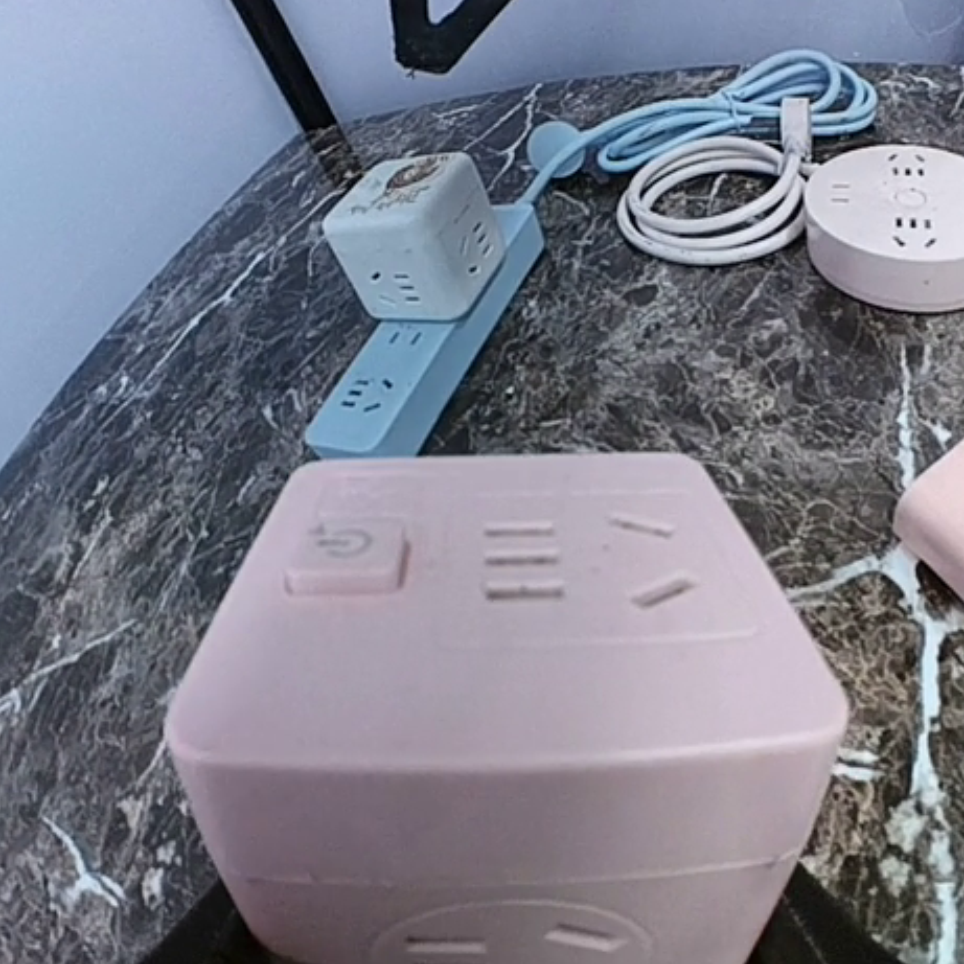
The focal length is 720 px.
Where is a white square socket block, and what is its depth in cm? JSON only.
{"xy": [415, 233], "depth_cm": 27.5}
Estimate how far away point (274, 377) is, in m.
0.392
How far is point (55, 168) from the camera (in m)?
0.496
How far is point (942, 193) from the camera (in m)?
0.260
